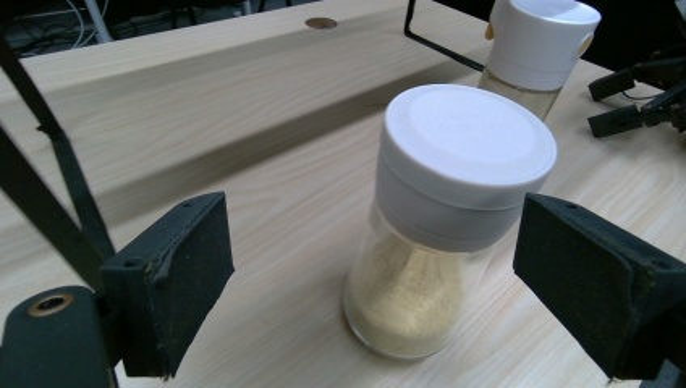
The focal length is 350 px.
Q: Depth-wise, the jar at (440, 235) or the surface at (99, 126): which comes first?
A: jar at (440, 235)
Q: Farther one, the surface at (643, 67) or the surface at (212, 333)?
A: surface at (643, 67)
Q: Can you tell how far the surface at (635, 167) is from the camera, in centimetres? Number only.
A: 33.1
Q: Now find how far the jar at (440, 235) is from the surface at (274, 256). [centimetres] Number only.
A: 13.4
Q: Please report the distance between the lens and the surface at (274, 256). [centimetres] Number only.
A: 23.0
